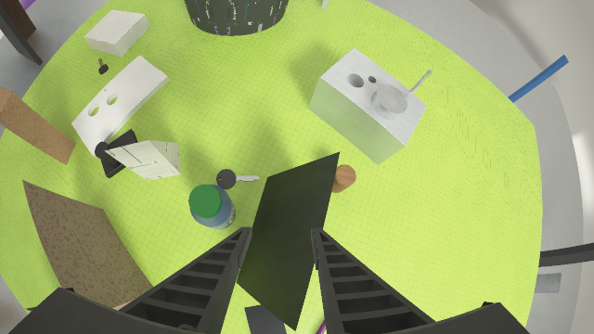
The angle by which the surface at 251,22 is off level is 83°.
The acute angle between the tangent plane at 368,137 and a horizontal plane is 90°.
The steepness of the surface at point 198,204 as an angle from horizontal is 0°.
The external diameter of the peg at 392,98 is 2 in.
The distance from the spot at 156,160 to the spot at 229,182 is 4 in.
